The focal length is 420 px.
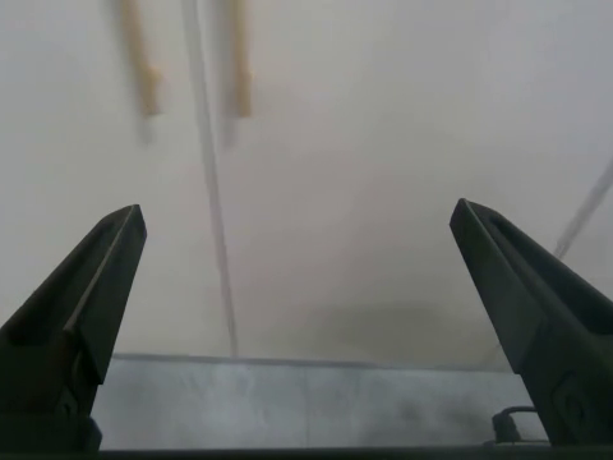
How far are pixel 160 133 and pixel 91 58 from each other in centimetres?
8.5

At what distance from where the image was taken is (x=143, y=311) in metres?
0.594

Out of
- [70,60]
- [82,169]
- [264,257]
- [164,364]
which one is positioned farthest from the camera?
[164,364]

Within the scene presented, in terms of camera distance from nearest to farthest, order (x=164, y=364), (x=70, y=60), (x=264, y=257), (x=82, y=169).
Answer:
1. (x=70, y=60)
2. (x=82, y=169)
3. (x=264, y=257)
4. (x=164, y=364)

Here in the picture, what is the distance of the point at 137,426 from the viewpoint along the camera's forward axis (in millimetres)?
722

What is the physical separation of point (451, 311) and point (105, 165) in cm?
49.7

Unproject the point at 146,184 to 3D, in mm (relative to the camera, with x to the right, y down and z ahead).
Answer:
(-170, -49, 428)

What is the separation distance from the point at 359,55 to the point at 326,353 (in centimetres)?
49.3

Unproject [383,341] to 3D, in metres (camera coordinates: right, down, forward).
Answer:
(0.123, 0.179, 0.674)

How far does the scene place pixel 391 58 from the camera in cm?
34.9

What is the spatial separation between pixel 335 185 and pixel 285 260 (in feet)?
0.424

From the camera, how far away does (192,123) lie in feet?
1.250

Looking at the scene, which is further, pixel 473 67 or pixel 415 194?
pixel 415 194

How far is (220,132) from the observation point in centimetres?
38.9

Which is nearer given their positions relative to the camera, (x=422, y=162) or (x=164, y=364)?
(x=422, y=162)

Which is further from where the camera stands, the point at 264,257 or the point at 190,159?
the point at 264,257

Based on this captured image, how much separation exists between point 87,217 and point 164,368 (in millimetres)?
445

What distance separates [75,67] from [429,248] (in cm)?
42.1

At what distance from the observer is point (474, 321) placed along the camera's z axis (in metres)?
0.634

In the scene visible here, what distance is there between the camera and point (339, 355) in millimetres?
702

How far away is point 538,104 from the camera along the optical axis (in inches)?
15.18

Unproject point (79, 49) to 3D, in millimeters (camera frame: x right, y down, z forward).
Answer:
(-187, -150, 326)

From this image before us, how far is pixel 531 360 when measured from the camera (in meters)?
0.094
